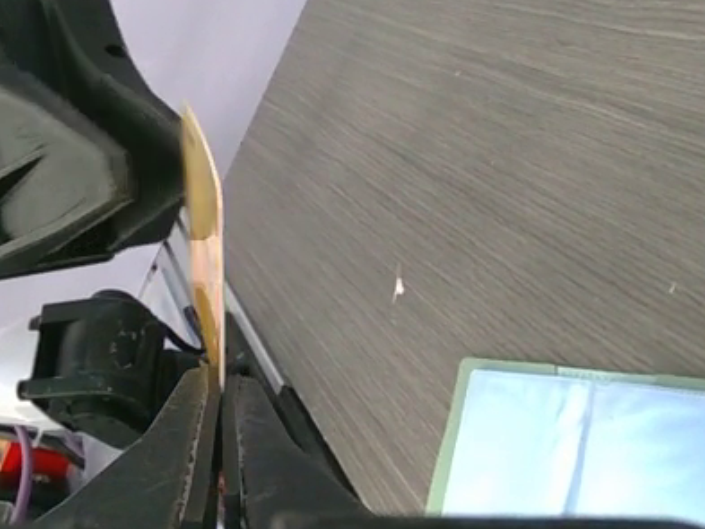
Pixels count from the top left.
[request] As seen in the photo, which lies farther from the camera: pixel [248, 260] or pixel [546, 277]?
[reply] Pixel [248, 260].
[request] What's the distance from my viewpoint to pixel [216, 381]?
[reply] 13.6 cm.
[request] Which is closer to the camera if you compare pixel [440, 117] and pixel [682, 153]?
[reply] Pixel [682, 153].
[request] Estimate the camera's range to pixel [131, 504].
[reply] 7.9 cm.
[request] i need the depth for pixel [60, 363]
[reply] 45.3 cm.
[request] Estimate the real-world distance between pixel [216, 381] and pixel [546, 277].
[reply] 24.8 cm.
